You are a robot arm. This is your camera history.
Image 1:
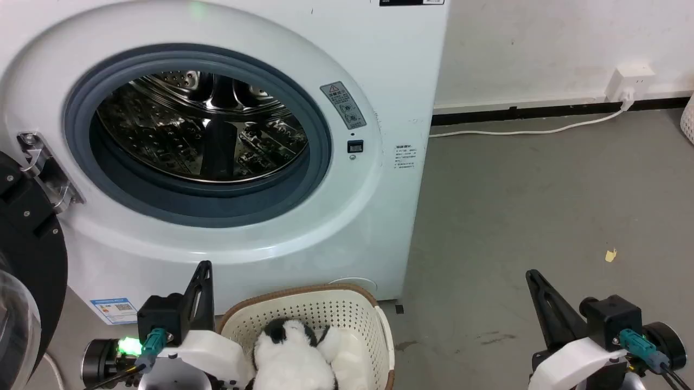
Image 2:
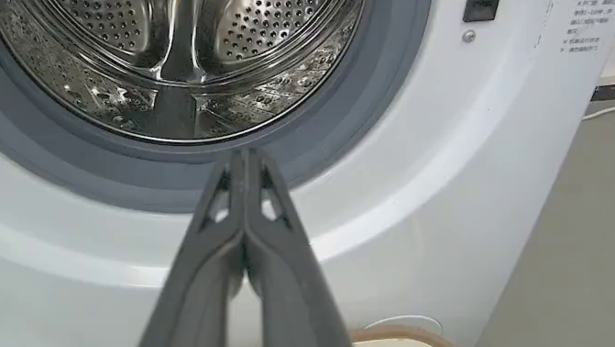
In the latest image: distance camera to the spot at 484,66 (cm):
33.8
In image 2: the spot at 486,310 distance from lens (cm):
53.1
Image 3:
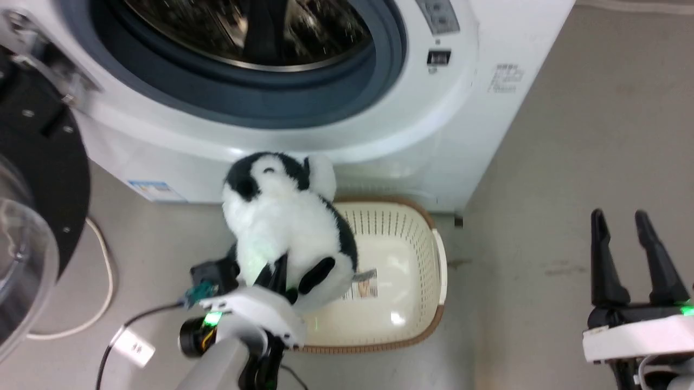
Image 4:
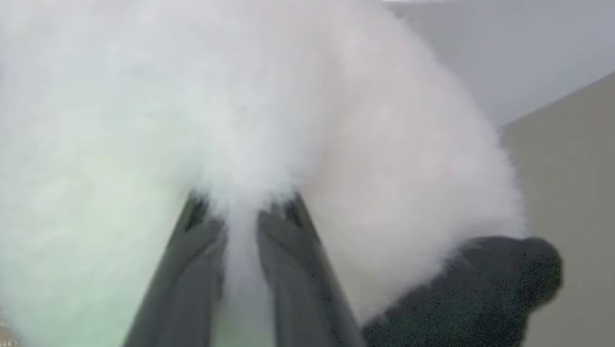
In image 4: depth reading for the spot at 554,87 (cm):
32.9
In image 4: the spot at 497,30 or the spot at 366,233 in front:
spot at 366,233
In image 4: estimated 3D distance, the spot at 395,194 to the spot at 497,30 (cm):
22.1
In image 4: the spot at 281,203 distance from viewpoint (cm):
8.5
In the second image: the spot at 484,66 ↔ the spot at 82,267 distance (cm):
37.5
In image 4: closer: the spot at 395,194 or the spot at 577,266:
spot at 395,194
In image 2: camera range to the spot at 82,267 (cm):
39.0
